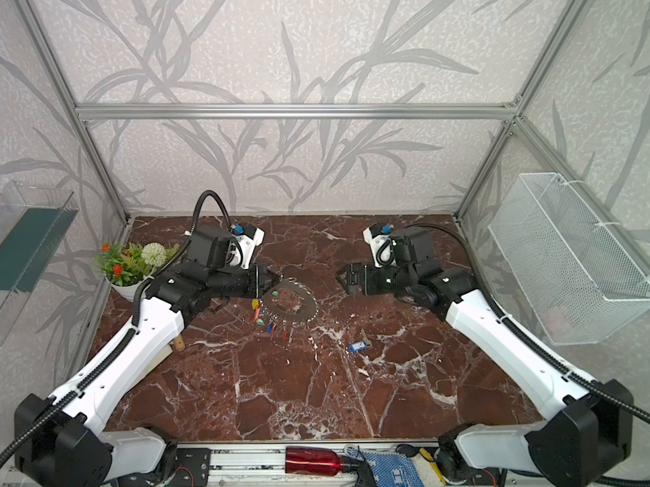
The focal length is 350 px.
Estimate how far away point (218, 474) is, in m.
0.748
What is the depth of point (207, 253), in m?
0.572
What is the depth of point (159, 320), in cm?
50.2
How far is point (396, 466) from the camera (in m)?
0.748
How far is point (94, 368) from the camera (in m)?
0.434
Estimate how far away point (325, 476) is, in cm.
73.2
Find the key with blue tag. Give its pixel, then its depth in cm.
(361, 345), 92.7 cm
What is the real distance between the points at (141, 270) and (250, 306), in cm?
31.0
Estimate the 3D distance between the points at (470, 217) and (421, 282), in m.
0.815
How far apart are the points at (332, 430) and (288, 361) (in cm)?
18.5
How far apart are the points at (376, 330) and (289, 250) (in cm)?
36.5
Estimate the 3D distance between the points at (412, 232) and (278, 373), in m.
0.496
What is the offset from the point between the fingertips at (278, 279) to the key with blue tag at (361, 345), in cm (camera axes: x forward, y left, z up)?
17.2, -21.7, -19.0
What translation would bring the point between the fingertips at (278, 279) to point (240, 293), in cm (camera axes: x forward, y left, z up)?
-8.9, 7.2, -1.8
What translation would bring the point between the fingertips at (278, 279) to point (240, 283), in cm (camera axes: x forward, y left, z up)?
-9.9, 7.2, 0.0
